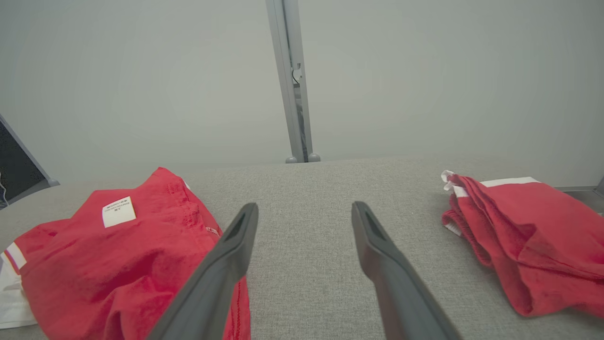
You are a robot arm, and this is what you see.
Depth of the point at (490, 305) from the viewer? about 18.9cm
If you measured straight from the point at (214, 105) to the point at (369, 232) with a ruler, what would you get? about 70.6cm
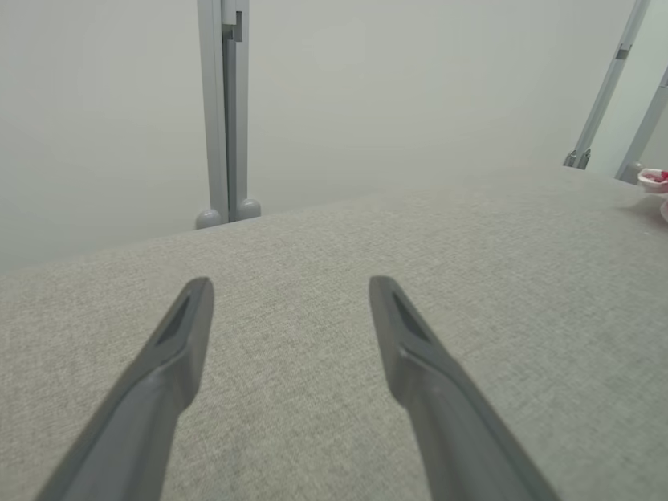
Depth of the point at (0, 227) from the viewer? about 43.8cm
If you measured straight from the point at (440, 198) to the point at (0, 227) with a ruler, what would you get? about 50.8cm
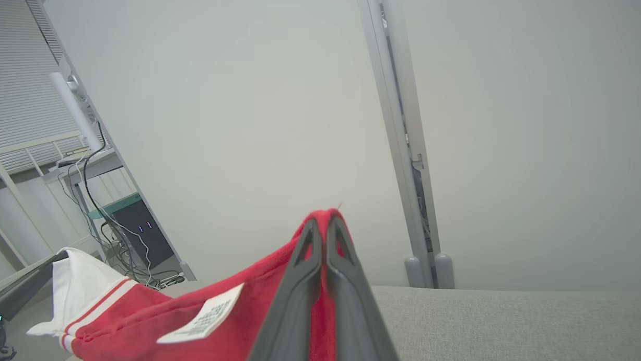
Depth of the point at (478, 320) from the viewer? about 29.9cm
If you measured straight from the point at (541, 198) to the point at (221, 105) with a ruler, what would you get? about 77.7cm
